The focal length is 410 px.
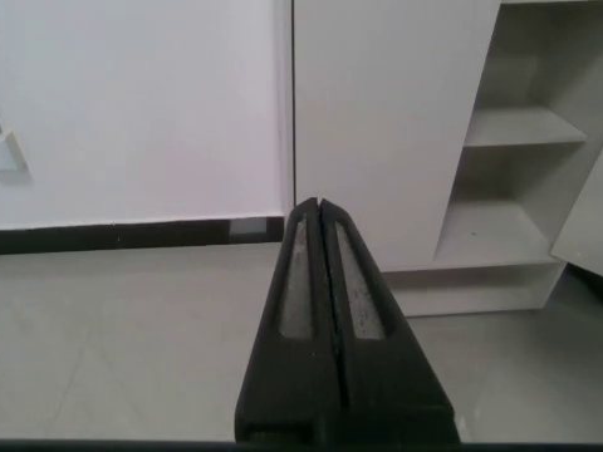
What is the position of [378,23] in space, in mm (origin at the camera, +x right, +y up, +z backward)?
(67, 178, -361)

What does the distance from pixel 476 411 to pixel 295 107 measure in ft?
1.414

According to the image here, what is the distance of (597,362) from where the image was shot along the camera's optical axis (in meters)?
0.576

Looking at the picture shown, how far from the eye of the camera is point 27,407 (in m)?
0.488

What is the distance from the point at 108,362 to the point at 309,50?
0.466 m

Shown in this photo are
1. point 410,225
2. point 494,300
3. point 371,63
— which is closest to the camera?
point 371,63

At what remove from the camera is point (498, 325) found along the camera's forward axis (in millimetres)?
616

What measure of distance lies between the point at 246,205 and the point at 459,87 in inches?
14.94

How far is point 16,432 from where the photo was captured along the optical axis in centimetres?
47.2

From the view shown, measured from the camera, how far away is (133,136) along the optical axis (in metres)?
0.591

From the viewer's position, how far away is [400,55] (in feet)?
1.246

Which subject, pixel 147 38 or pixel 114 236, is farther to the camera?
pixel 114 236

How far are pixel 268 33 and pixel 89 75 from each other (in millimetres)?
248

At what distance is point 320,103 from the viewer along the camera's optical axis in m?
0.395

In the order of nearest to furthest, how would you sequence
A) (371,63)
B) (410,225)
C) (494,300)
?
(371,63), (410,225), (494,300)

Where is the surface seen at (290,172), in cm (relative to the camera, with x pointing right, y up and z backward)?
(-1.3, 5.8, -44.2)

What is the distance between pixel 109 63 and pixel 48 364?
414 millimetres

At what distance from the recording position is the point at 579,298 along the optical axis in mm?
656

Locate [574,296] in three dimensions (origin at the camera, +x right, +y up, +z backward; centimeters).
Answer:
(43.1, -11.2, -65.8)

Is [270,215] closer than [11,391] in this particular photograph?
No

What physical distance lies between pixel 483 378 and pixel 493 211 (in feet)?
0.777

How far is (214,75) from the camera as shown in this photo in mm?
558

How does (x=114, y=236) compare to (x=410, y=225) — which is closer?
(x=410, y=225)
